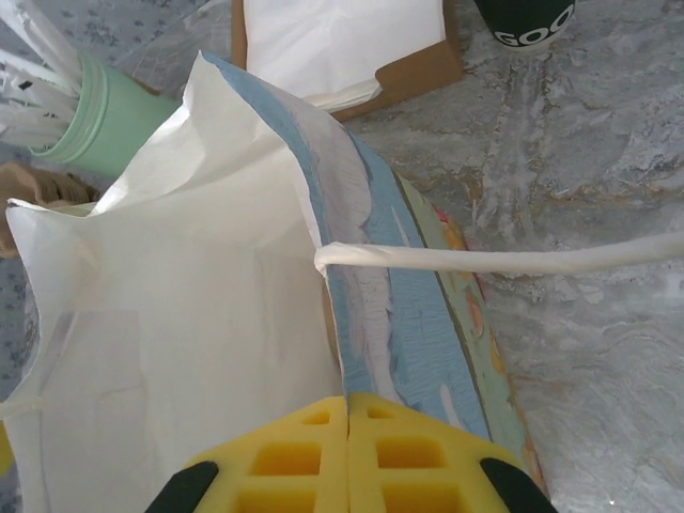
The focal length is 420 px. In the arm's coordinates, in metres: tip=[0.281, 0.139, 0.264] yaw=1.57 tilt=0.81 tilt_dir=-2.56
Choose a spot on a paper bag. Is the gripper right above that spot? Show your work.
Paper bag: pixel (192, 310)
Where the gripper would land: (427, 391)
Gap right in the picture: about -0.125 m
Gap up in the picture: about 0.034 m
Picture right, in the arm's axes = (cos(yaw), sin(yaw)) = (cos(1.57), sin(1.57)) = (0.001, 1.000)
Picture up, in the arm's axes = (-sin(yaw), cos(yaw)) = (-1.000, 0.001)
Move = gap right * picture right + gap up * picture up = -0.125 * (0.001, 1.000) + 0.034 * (-1.000, 0.001) = (-0.034, -0.125) m
Goal = tip + move = (0.281, 0.139) + (-0.034, -0.125) = (0.247, 0.014) m
Length of the move = sqrt((-0.034)^2 + (-0.125)^2) = 0.130 m
Lined up (within 0.02 m)? 0.130 >= 0.02, so no
